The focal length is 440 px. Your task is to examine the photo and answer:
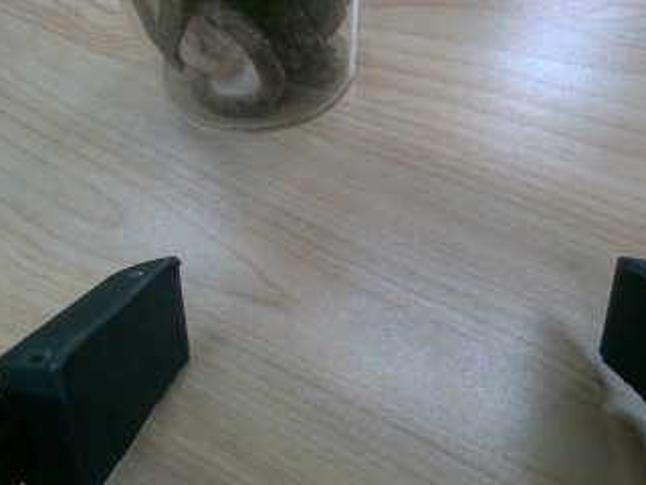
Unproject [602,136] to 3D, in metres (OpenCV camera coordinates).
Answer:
(0.085, -0.032, 0.127)

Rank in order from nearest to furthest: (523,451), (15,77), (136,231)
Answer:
(523,451) < (136,231) < (15,77)

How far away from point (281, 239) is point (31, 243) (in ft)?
0.21

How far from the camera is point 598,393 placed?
91 millimetres

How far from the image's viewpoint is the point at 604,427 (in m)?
0.09

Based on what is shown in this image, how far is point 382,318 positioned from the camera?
102 mm

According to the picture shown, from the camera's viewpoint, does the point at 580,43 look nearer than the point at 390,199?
No

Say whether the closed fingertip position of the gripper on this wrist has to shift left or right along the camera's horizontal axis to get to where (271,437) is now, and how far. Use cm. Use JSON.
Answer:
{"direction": "left", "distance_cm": 2.8}

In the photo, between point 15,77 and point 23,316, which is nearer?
point 23,316

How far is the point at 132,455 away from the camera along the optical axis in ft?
0.29

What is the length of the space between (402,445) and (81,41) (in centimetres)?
15.9

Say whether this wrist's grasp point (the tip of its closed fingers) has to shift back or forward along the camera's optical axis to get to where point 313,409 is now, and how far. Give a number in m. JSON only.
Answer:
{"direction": "back", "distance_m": 0.018}

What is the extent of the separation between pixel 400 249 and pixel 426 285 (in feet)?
0.04

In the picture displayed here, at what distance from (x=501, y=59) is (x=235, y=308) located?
0.12 m

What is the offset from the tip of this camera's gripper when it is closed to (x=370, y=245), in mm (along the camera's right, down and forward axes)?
(-5, -6, 0)

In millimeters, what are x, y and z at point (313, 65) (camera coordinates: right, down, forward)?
(-2, -49, 122)

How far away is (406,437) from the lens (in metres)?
0.09

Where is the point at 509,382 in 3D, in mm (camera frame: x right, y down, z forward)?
(41, 31, 93)

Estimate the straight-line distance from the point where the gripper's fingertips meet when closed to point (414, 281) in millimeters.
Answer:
8

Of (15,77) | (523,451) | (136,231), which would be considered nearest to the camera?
(523,451)

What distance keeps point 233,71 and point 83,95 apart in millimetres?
55

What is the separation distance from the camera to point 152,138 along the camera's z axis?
0.430 ft

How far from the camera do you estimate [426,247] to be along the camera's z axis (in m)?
0.11

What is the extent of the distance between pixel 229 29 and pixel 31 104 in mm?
72

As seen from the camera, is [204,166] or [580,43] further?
[580,43]

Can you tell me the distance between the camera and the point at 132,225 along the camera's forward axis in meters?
0.12

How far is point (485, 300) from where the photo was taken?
0.10 m
